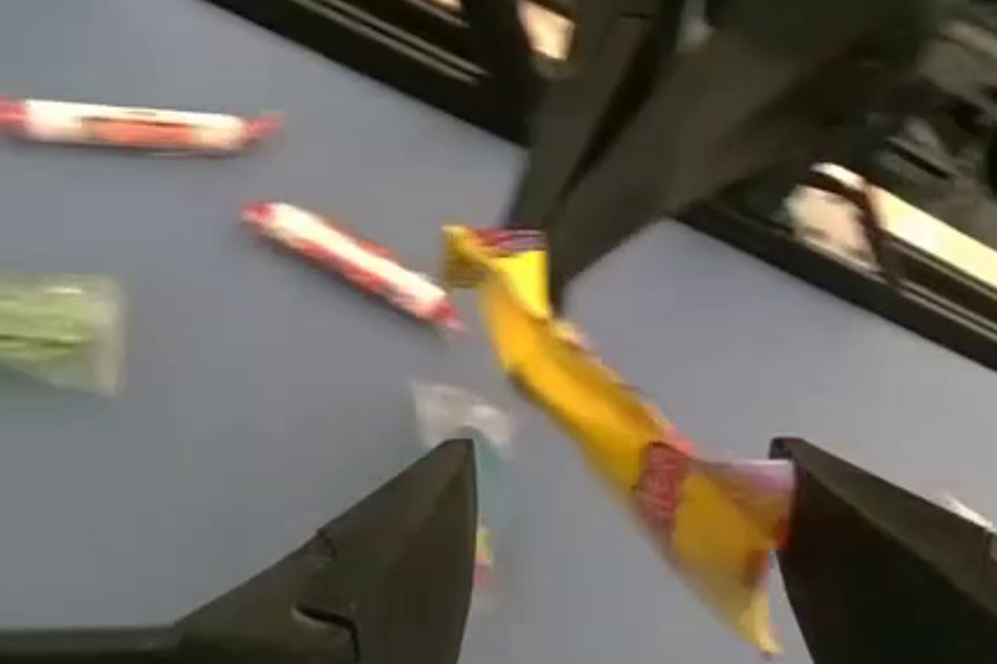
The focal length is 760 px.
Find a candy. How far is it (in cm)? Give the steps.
Location: (296, 228)
Opposite edges: (255, 204), (455, 313)
Size in the image = √((455 − 255)² + (313 − 204)²) = 228 px
Actual size ≈ 7.7 cm
Distance from the camera = focal length × actual size ÷ size in the image = 760 × 7.7 ÷ 228 = 25.7 cm
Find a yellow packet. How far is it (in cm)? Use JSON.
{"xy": [709, 507], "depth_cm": 9.8}
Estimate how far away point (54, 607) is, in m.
0.16
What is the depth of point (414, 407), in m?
0.24
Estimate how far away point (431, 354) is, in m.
0.26
